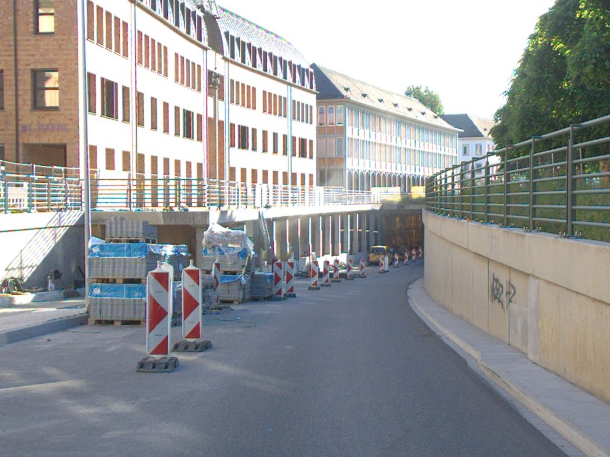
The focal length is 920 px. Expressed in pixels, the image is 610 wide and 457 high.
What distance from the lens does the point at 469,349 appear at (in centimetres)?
1392

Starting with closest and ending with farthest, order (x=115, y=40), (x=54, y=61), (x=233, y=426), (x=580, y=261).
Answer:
(x=233, y=426) < (x=580, y=261) < (x=54, y=61) < (x=115, y=40)

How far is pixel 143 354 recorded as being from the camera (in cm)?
1321

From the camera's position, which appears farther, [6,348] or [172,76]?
[172,76]

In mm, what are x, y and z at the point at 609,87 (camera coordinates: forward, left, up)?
(36156, -12086, 5363)

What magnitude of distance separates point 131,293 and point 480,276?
6.82 meters

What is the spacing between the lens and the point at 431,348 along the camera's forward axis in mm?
14253

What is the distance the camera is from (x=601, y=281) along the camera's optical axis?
861cm

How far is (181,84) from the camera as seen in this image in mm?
69225

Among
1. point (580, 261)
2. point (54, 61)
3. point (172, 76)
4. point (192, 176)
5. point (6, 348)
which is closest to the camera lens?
point (580, 261)

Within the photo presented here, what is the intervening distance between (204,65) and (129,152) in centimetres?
2008

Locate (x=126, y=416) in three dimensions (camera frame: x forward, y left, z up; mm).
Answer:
(8262, 1598, -1612)

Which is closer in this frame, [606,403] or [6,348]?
[606,403]

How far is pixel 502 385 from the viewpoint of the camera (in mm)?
10121

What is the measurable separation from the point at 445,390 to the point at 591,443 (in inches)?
118

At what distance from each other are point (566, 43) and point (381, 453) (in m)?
31.5

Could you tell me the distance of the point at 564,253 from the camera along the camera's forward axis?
32.5 feet

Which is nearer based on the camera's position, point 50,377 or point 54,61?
point 50,377

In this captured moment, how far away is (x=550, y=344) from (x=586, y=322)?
63.0 inches

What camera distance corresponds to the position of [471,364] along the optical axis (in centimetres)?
1211

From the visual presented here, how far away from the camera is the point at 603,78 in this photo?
36.1m

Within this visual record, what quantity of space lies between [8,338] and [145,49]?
49026 mm

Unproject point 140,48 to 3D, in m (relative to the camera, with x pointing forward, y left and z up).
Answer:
(60.17, 10.72, 11.17)
